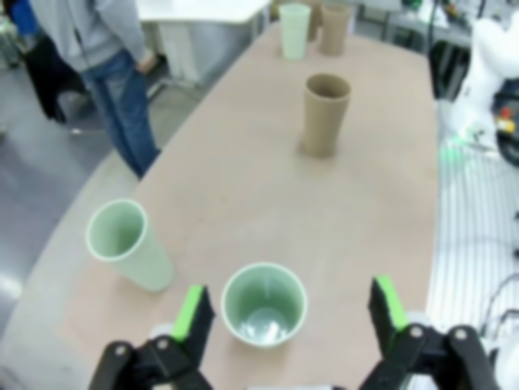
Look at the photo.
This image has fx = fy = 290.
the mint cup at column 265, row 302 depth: 409 millimetres
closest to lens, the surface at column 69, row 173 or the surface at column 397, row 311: The surface at column 397, row 311
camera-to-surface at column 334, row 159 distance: 602 millimetres
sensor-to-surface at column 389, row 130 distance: 647 millimetres
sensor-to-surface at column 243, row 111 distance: 701 millimetres
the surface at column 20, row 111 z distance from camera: 2427 millimetres
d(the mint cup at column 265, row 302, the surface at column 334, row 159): 337 millimetres
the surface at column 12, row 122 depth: 2317 millimetres
